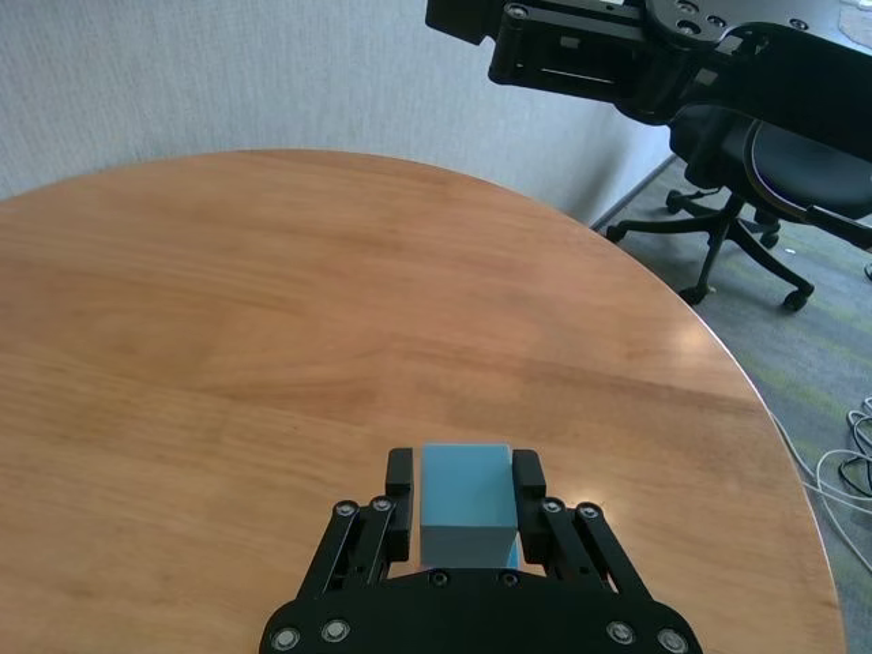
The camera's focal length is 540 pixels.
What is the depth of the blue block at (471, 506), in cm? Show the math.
Actual size ≈ 2.8 cm
Endpoints: (421, 506), (514, 506)
Apparent size = 514 − 421 = 93 px
Depth = focal length × actual size ÷ apparent size = 540 × 2.8 ÷ 93 = 16.3 cm
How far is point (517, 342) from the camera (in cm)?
35.0
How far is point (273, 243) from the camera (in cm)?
40.3
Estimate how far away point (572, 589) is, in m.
0.107
